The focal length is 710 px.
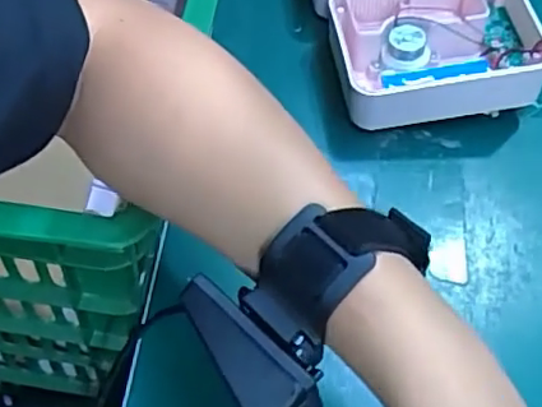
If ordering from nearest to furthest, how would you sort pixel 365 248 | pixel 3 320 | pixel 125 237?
1. pixel 365 248
2. pixel 125 237
3. pixel 3 320

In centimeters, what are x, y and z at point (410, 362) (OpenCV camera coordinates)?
(4.8, 5.5, 25.7)

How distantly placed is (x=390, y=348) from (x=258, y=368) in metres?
0.052

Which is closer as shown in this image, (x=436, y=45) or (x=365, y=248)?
(x=365, y=248)

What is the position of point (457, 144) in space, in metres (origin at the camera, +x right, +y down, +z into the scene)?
(0.122, -0.040, 0.477)

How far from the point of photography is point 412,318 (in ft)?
0.864

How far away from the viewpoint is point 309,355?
0.928 feet

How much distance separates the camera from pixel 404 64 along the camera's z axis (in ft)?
1.549

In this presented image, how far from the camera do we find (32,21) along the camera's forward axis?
11.06 inches

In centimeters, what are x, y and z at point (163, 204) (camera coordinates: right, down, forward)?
(-4.8, 0.0, 32.0)

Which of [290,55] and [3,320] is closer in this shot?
[3,320]

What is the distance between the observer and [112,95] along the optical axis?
0.303 meters

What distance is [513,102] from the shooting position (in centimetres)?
46.4

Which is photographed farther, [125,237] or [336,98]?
[336,98]

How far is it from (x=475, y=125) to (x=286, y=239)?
25.1 cm

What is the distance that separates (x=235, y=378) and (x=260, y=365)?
0.039 feet

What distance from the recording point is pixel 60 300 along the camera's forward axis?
415mm

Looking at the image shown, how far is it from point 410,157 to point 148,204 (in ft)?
0.681

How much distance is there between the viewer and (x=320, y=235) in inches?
10.64

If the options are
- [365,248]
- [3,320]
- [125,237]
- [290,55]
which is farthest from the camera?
[290,55]

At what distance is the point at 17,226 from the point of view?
33.2 cm

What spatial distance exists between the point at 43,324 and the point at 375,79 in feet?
0.913
